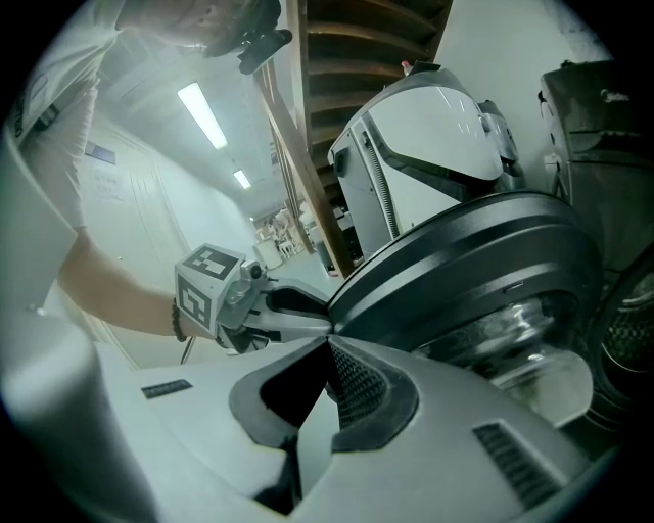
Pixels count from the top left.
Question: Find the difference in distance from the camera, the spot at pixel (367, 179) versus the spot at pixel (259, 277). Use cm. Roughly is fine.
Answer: 37 centimeters

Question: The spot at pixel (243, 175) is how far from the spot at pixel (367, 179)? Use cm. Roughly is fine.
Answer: 333 centimeters

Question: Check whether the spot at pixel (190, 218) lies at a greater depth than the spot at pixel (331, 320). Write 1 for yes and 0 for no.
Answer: 1

